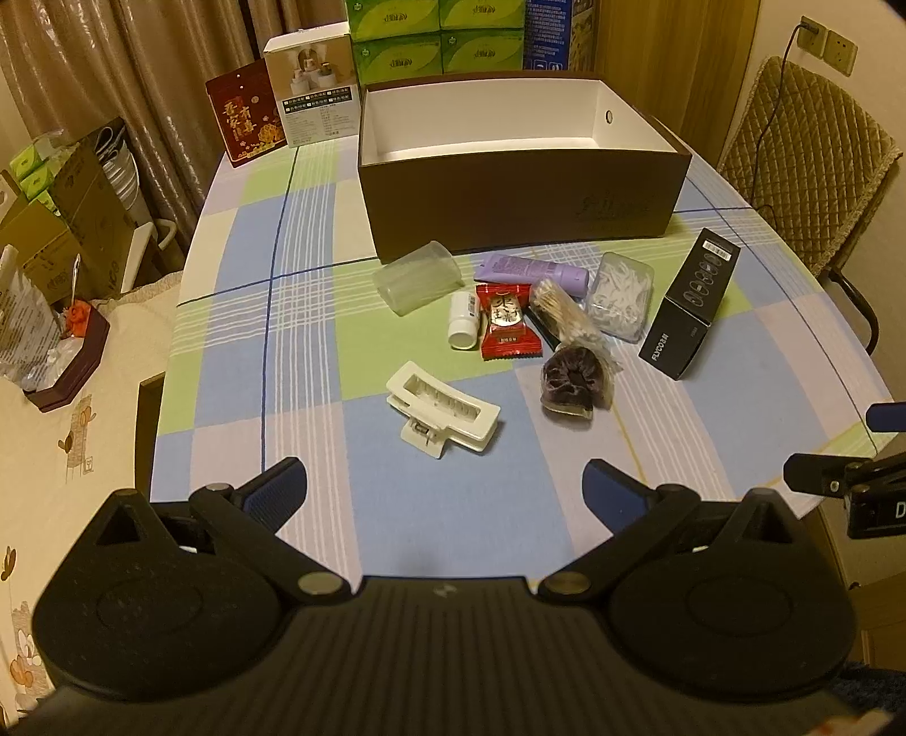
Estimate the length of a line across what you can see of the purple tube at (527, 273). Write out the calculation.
Physical size: about 9.8 cm
Edge pixels: (482, 264), (588, 285)
Apparent size = sqrt((588 - 482)^2 + (285 - 264)^2) = 108 px
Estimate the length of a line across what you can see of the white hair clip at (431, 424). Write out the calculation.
Physical size: about 4.9 cm
Edge pixels: (419, 449), (451, 387)
Apparent size = sqrt((451 - 419)^2 + (449 - 387)^2) = 70 px
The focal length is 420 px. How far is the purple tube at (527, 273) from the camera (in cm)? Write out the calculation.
Distance = focal length * physical size / apparent size = 420 * 9.8 / 108 = 38.1 cm
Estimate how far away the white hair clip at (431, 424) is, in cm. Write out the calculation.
Distance = focal length * physical size / apparent size = 420 * 4.9 / 70 = 29.4 cm
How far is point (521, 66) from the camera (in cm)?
46.0
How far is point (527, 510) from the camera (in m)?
0.27
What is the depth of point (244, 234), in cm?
44.9
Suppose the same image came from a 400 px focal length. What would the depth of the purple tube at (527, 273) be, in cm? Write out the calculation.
Distance = focal length * physical size / apparent size = 400 * 9.8 / 108 = 36.3 cm
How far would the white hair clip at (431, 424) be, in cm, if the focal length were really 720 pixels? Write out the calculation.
Distance = focal length * physical size / apparent size = 720 * 4.9 / 70 = 50.4 cm
